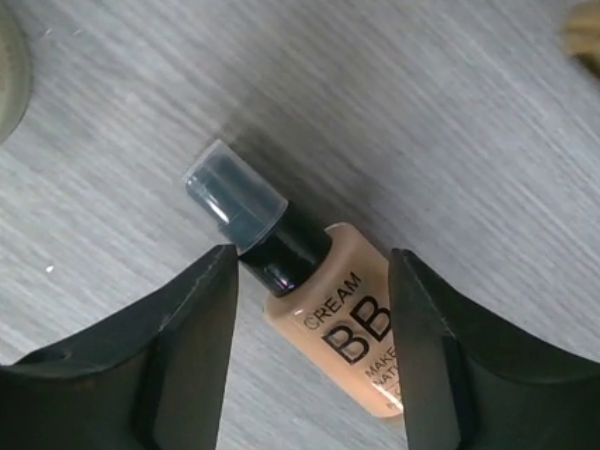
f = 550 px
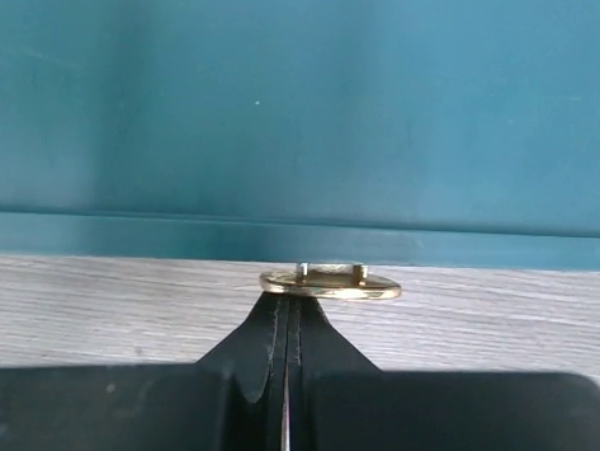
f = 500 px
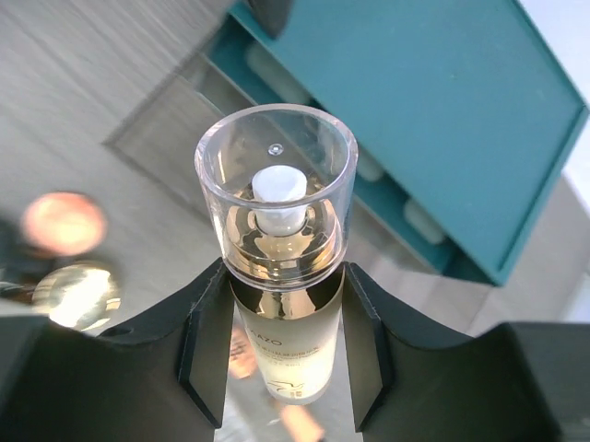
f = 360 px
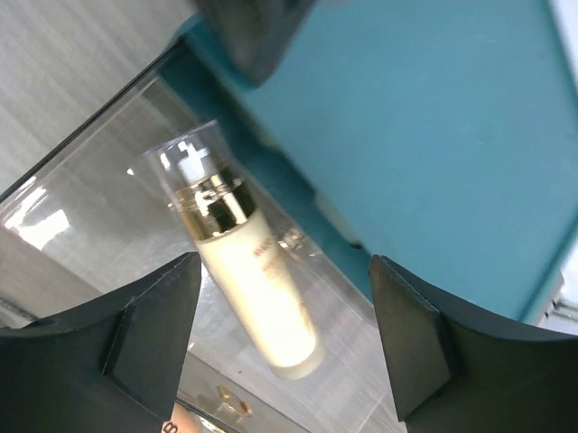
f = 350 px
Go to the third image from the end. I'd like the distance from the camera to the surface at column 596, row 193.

~114mm

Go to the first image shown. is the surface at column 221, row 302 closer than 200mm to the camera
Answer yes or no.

yes

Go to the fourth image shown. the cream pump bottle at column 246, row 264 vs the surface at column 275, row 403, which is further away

the surface at column 275, row 403

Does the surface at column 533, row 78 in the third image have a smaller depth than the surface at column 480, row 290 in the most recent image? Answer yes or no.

no

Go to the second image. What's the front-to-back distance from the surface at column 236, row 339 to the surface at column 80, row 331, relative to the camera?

~148mm

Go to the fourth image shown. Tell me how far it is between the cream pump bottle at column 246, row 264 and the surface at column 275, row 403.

~251mm

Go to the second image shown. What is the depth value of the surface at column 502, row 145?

~109mm

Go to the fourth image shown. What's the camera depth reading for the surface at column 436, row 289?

~98mm

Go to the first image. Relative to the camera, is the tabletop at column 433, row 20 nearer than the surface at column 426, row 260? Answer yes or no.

yes

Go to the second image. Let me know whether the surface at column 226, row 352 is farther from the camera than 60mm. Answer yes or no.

yes

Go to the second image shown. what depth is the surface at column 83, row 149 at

~93mm

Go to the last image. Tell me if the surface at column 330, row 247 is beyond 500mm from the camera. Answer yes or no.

no

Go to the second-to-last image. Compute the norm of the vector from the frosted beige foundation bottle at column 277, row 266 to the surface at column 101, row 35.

~355mm

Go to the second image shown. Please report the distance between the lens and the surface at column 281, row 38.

~98mm

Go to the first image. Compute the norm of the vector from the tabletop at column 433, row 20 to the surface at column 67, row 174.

~118mm

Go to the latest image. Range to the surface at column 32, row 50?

~240mm

